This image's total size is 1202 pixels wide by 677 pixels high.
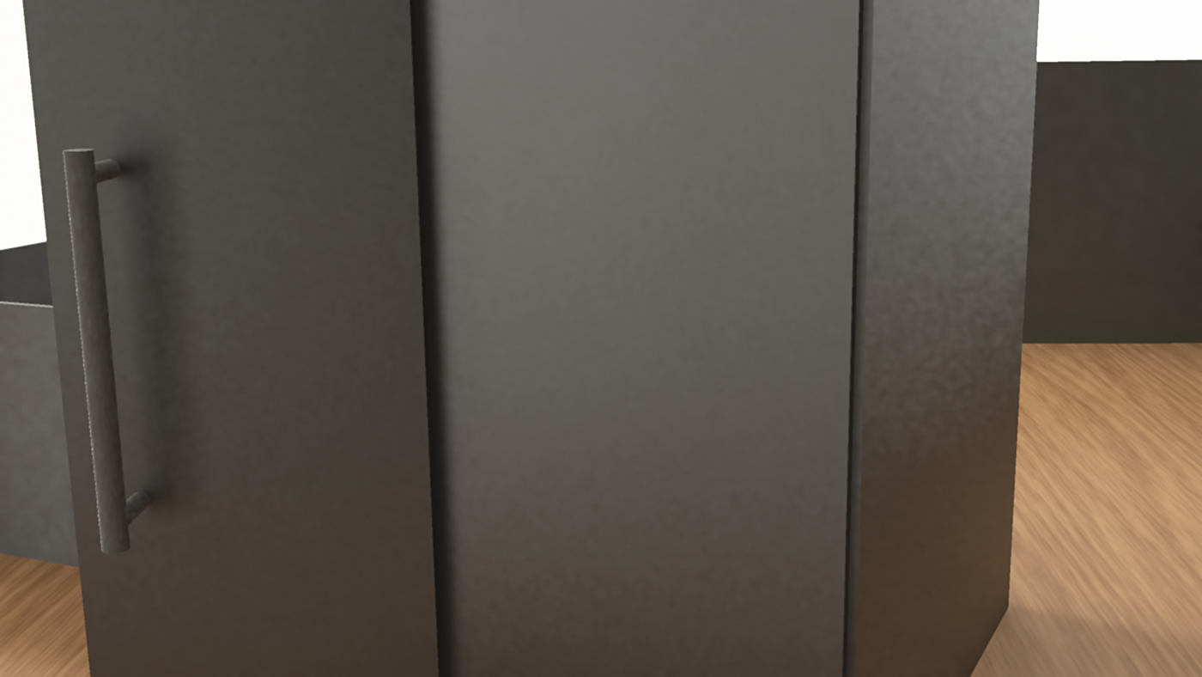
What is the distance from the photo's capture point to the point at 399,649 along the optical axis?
1.944 feet

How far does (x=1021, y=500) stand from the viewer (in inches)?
38.89

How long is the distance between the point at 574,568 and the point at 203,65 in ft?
0.815

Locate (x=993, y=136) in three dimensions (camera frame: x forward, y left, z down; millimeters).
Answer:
(656, -187, -96)

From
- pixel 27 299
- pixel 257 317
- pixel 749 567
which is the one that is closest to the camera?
pixel 749 567

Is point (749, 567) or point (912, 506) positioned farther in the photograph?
point (912, 506)

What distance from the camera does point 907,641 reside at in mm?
588

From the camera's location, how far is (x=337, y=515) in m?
0.580

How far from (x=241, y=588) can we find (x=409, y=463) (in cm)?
9.3

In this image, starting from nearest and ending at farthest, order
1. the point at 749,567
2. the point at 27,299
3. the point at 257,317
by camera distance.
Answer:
the point at 749,567
the point at 257,317
the point at 27,299

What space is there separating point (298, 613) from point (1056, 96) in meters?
1.130

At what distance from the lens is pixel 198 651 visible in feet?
1.954

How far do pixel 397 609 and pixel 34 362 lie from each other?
39.8 cm

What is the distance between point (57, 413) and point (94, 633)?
1.014 ft

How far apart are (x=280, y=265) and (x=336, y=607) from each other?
0.488ft

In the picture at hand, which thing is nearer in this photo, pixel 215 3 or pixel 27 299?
pixel 215 3

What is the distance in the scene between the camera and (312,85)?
1.779ft

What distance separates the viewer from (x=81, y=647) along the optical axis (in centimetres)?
77.0

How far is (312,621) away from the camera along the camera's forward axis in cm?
59.1

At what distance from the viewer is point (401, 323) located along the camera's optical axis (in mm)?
562

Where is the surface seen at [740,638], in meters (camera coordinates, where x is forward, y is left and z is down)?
(0.532, -0.054, 0.116)

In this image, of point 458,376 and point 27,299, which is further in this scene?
point 27,299

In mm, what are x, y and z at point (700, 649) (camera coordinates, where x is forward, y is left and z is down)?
(541, -39, 122)
